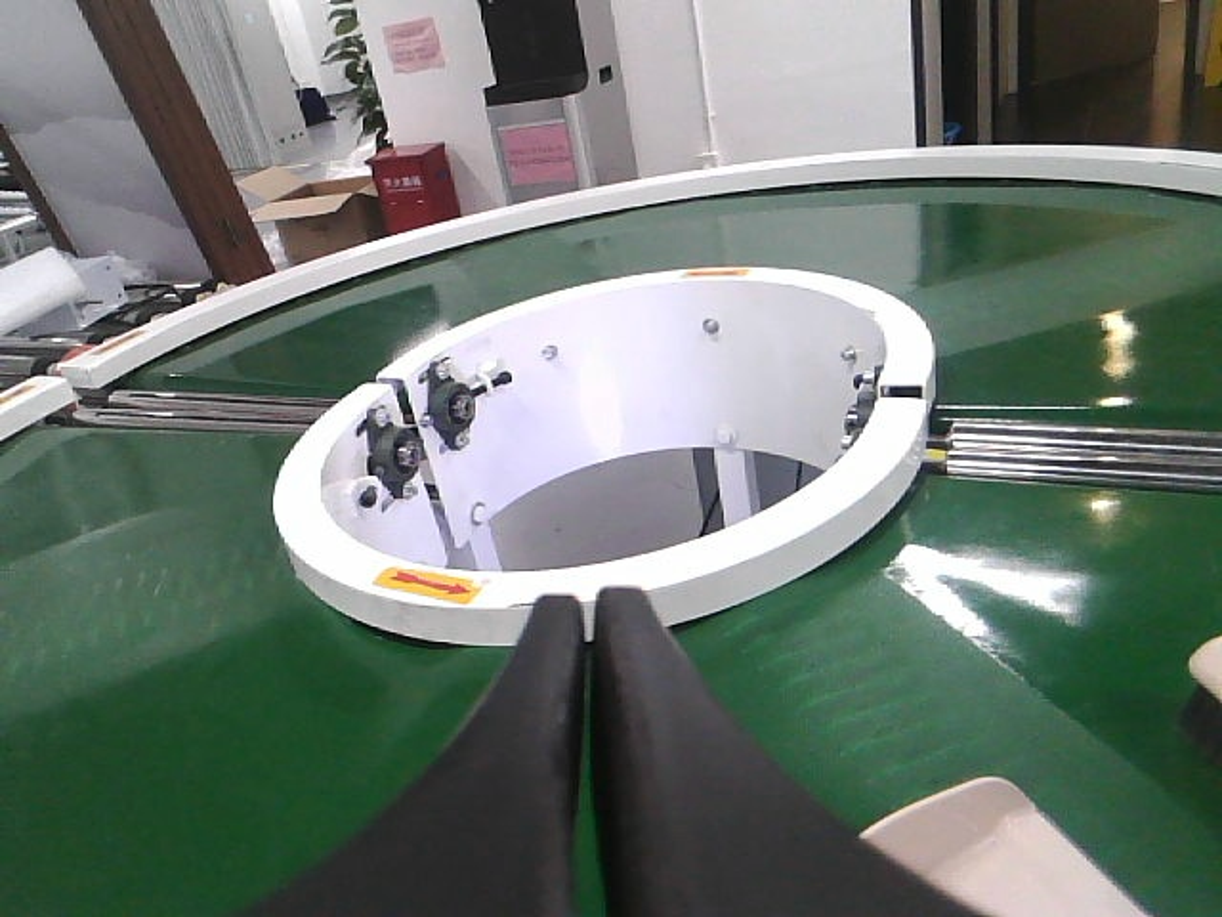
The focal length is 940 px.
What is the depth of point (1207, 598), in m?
0.540
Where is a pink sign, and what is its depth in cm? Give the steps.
Position in the image: (537, 151)
Edge pixels: (534, 125), (541, 182)
Size in the image = √((541 - 534)² + (182 - 125)²) = 57 px
Real size ≈ 20.3 cm
Depth = focal length × real size / size in the image = 940 × 20.3 / 57 = 334.8 cm
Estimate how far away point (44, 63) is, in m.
1.715
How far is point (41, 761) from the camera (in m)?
0.606
